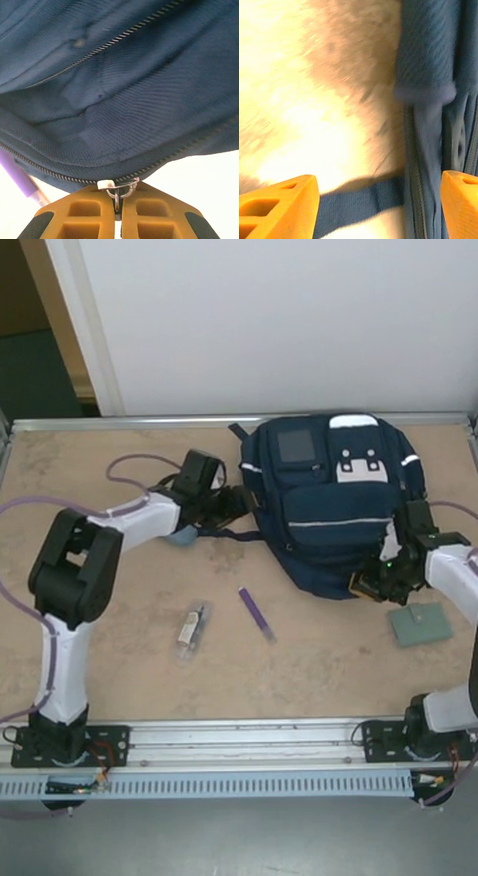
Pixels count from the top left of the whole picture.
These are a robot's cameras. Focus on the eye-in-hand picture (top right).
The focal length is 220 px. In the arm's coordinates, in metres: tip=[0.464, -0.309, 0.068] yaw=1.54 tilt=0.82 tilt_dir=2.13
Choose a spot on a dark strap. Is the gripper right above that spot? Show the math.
Dark strap: at (358, 205)
Where the gripper would land: (327, 159)
Gap right in the picture ≈ 0.020 m
Gap up in the picture ≈ -0.033 m
Picture right, in the arm's axes = (cos(yaw), sin(yaw)) = (cos(1.54), sin(1.54)) = (0.031, 1.000)
Picture up, in the arm's axes = (-sin(yaw), cos(yaw)) = (-1.000, 0.031)
Move = gap right · picture right + gap up · picture up = 0.020 · (0.031, 1.000) + (-0.033) · (-1.000, 0.031) = (0.034, 0.019) m
Goal = tip + move = (0.464, -0.309) + (0.034, 0.019) = (0.498, -0.290) m
Distance to move = √(0.034² + 0.019²) = 0.039 m
Lined up (within 0.02 m)? 0.039 ≥ 0.02, so no
